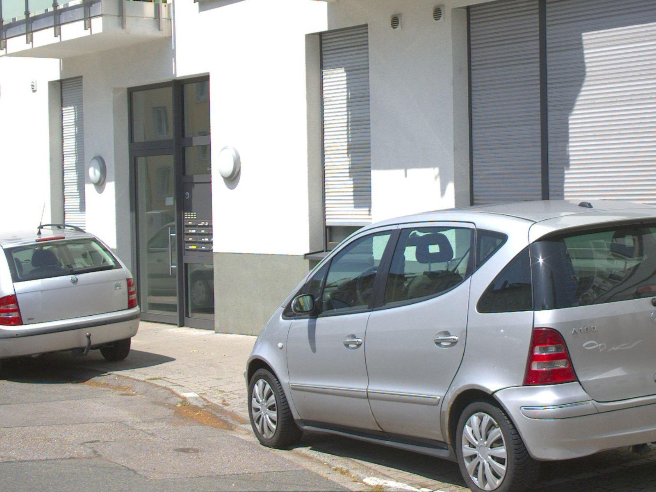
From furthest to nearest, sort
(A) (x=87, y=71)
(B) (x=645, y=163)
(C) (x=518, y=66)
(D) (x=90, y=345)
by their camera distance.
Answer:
(A) (x=87, y=71), (D) (x=90, y=345), (C) (x=518, y=66), (B) (x=645, y=163)

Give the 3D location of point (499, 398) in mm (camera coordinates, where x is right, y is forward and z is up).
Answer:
(894, 7329, -791)

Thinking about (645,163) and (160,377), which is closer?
(645,163)

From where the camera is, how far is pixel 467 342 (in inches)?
300

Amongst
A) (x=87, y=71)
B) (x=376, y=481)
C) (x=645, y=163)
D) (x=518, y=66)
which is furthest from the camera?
(x=87, y=71)

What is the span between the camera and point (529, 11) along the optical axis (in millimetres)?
12689

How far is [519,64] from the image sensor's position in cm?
1282

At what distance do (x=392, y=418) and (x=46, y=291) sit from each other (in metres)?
6.20

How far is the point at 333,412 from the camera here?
904 centimetres

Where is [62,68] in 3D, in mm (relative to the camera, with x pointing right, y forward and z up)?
(-3799, 20012, 2516)

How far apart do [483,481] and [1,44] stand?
16.5 meters

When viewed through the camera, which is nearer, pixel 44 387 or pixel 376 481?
pixel 376 481

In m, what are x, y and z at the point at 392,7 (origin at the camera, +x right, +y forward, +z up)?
(0.64, 14.00, 2.35)

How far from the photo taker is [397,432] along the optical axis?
331 inches

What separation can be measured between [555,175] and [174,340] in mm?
5807

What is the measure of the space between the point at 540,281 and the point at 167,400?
5.81 meters

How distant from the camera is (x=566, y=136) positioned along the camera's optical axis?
1239cm

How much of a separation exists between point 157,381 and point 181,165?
6614 millimetres

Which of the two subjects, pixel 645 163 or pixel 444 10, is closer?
pixel 645 163

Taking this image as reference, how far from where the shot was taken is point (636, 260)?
7.95 metres

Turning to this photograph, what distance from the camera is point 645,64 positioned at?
11624mm

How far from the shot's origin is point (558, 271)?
29.0 feet

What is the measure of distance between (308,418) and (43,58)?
1140 centimetres
